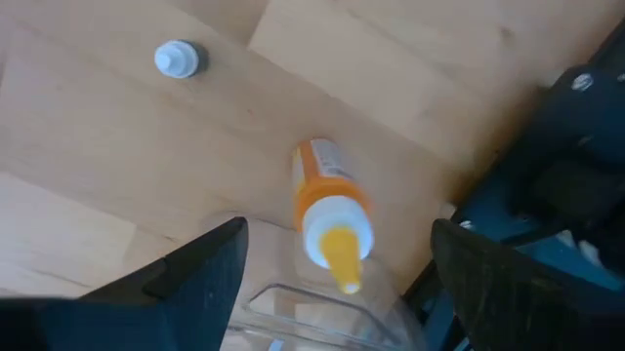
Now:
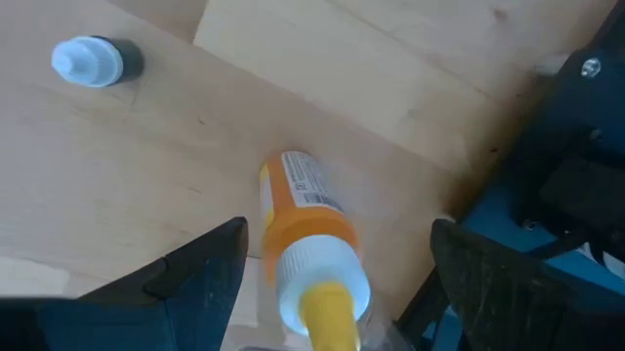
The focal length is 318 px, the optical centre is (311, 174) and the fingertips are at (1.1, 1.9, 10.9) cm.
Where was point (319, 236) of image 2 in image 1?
[337, 197]
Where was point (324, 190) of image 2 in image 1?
[344, 168]
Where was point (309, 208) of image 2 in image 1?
[331, 177]
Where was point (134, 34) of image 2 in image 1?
[204, 39]
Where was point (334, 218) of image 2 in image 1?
[350, 186]
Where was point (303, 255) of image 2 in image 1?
[323, 210]
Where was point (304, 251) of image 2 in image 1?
[324, 206]
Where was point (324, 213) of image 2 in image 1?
[343, 181]
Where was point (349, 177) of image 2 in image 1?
[366, 165]
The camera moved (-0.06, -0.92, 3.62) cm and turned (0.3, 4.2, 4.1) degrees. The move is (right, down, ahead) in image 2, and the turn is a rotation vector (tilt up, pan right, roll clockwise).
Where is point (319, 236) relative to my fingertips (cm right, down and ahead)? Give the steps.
In image 1: (337, 197)
Lens distortion: small
Corrected for the turn = (337, 197) rotated by (-0.3, -4.2, -4.1) degrees = (315, 198)
Disparity in y = 198 − 236 = -38 px
Pixels from centre = 198 − 174 = 24 px
Depth = (focal length × move down − pixels from centre × move ahead) / disparity = (318 × (-0.92) − 24 × 3.62) / (-38) = (-292.56 − 86.88) / (-38) = -379.44 / (-38) = 10.0 cm
Right of the camera = (x − centre x) × depth / focal length = (319 − 311) × 10.0 / 318 = 0.3 cm
Down from the camera = (y − centre y) × depth / focal length = (236 − 174) × 10.0 / 318 = 1.9 cm
From the fingertips = (right, down, depth) − fingertips = (0.3, 1.9, 10.0) − (1.1, 1.9, 10.9) = (-0.8, 0.0, -0.9) cm
Between the fingers? yes
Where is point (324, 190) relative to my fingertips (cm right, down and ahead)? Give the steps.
In image 1: (344, 168)
Lens distortion: small
Corrected for the turn = (344, 168) rotated by (-0.3, -4.2, -4.1) degrees = (320, 168)
Disparity in y = 168 − 190 = -22 px
Pixels from centre = 168 − 174 = -6 px
Depth = (focal length × move down − pixels from centre × move ahead) / disparity = (318 × (-0.92) − (-6) × 3.62) / (-22) = (-292.56 − (-21.72)) / (-22) = -270.84 / (-22) = 12.3 cm
Right of the camera = (x − centre x) × depth / focal length = (324 − 311) × 12.3 / 318 = 0.5 cm
Down from the camera = (y − centre y) × depth / focal length = (190 − 174) × 12.3 / 318 = 0.6 cm
From the fingertips = (right, down, depth) − fingertips = (0.5, 0.6, 12.3) − (1.1, 1.9, 10.9) = (-0.6, -1.3, 1.4) cm
Between the fingers? no
